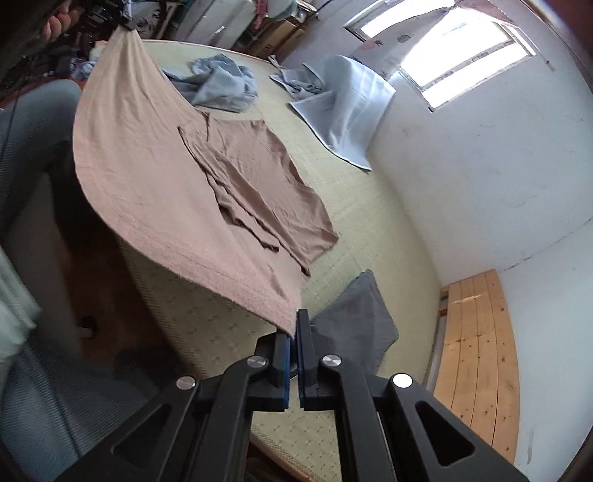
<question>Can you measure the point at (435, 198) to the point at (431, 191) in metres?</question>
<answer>Roughly 0.05 m.</answer>
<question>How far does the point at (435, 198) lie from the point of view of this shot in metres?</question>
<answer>Roughly 1.25 m.</answer>
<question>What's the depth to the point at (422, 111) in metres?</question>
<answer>Roughly 1.07 m.</answer>
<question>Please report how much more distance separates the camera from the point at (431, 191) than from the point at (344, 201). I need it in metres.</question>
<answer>Roughly 0.39 m.</answer>
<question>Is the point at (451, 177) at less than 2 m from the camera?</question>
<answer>Yes.</answer>
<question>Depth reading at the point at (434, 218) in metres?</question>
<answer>Roughly 1.30 m.</answer>
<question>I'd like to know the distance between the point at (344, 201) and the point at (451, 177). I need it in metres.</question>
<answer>Roughly 0.90 m.</answer>
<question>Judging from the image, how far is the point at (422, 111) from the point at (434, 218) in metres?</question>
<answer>Roughly 0.72 m.</answer>
